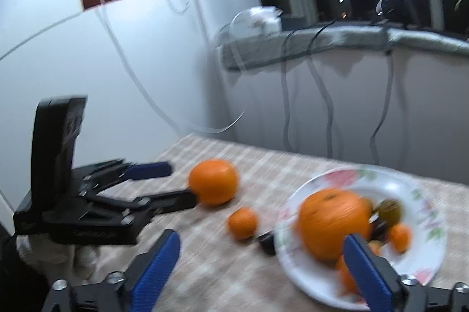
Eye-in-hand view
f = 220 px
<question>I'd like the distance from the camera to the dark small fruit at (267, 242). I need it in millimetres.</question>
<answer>Roughly 227mm.</answer>
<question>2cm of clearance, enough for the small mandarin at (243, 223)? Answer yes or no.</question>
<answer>No.</answer>
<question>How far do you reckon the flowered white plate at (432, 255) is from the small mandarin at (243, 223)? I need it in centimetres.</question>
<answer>~20.3cm</answer>
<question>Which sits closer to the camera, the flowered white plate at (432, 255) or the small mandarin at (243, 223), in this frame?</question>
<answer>The flowered white plate is nearer.</answer>
